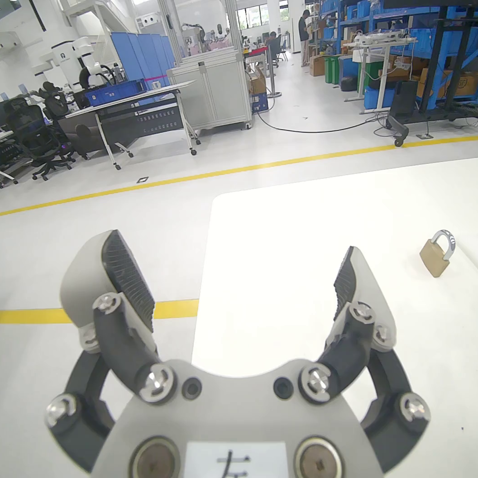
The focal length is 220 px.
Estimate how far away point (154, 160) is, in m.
2.76
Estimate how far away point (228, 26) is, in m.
2.41
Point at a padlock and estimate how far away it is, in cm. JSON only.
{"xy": [435, 263], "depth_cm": 28.8}
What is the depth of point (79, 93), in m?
2.65
